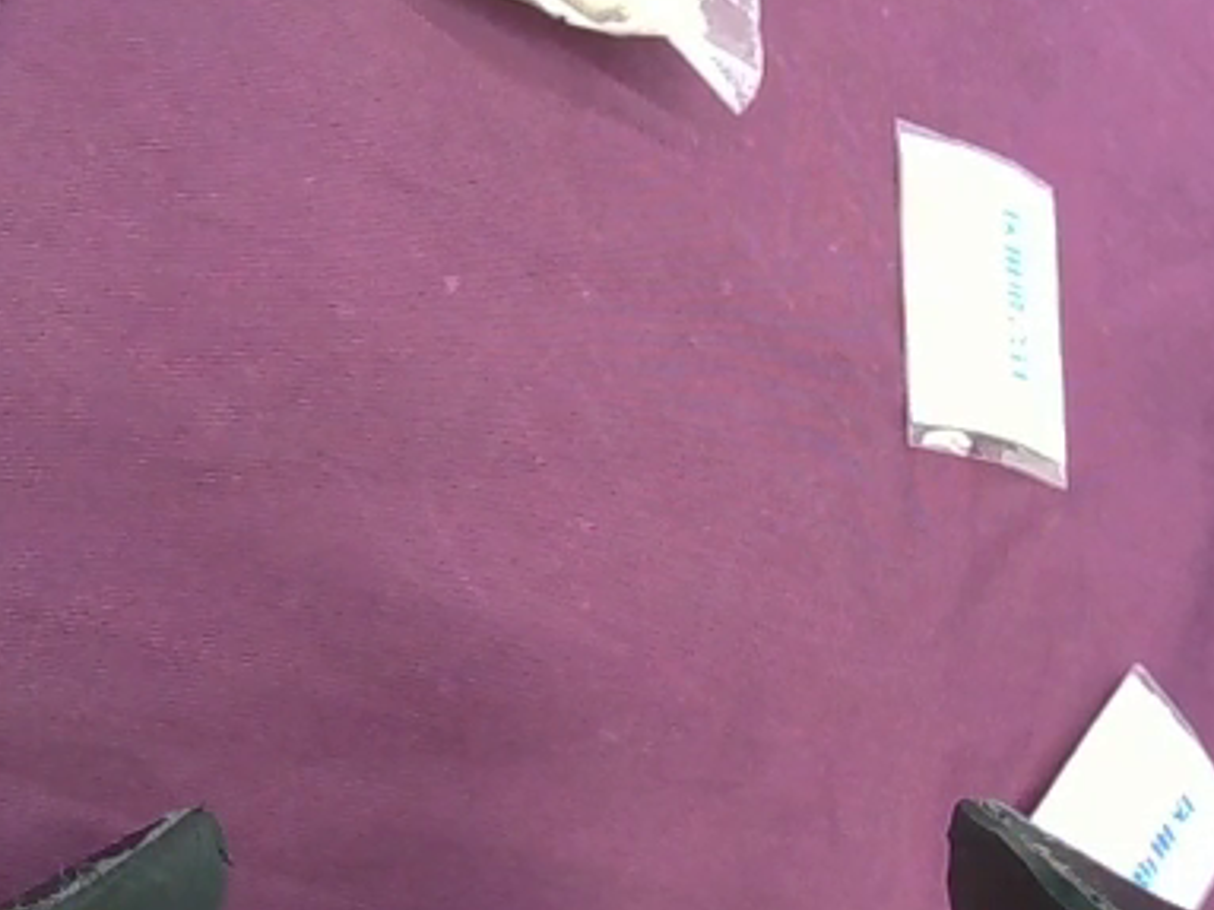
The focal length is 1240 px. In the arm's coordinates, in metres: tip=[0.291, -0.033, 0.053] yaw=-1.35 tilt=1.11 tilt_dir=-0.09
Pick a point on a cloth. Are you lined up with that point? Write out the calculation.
Cloth: pixel (340, 426)
Spot straight below the gripper: (445, 826)
Error right in the picture: about -0.019 m
Error up in the picture: about 0.058 m
Picture right, in the arm's axes = (cos(yaw), sin(yaw)) = (cos(-1.35), sin(-1.35)) = (0.219, -0.976)
Picture up, in the arm's axes = (-sin(yaw), cos(yaw)) = (0.976, 0.219)
Move = error right * picture right + error up * picture up = -0.019 * (0.219, -0.976) + 0.058 * (0.976, 0.219) = (0.052, 0.031) m
Target = tip + move = (0.291, -0.033) + (0.052, 0.031) = (0.343, -0.002) m
Length of the move = sqrt(0.052^2 + 0.031^2) = 0.061 m
Lined up (within 0.02 m)? 0.061 >= 0.02, so no
